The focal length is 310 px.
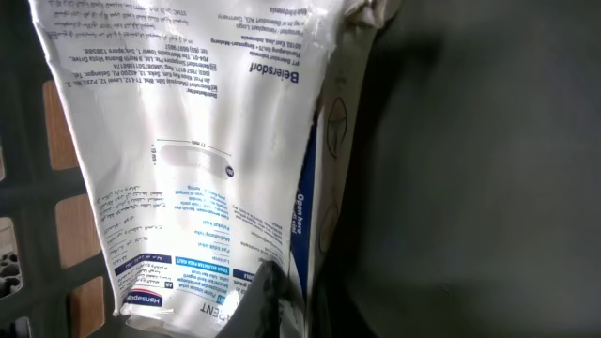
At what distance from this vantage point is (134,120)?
93 mm

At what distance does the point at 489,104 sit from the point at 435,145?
0.053 feet

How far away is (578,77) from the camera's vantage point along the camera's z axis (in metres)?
0.068

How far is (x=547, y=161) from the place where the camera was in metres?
0.075

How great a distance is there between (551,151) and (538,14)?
0.032m

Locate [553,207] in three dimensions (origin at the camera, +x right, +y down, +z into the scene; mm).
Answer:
(64, 10, 77)

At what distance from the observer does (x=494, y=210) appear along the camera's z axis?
3.21 inches

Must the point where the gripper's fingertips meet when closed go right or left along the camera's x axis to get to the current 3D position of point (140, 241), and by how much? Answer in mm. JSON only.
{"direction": "left", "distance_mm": 57}

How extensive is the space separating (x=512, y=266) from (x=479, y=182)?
1.02 inches

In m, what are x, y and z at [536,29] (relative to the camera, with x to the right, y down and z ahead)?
(0.054, -0.032, 0.069)

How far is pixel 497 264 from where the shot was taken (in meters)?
0.085

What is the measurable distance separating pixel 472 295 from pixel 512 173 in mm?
38

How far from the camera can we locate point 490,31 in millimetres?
72

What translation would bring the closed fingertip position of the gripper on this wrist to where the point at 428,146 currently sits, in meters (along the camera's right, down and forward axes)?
(0.036, -0.040, -0.012)

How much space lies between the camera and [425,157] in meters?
0.084

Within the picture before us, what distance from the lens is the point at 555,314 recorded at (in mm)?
83

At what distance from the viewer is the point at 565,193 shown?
0.075m

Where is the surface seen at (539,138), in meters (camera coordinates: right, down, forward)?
(0.058, -0.008, 0.074)

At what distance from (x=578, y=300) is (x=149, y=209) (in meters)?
0.130

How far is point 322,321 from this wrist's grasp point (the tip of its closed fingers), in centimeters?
3.2
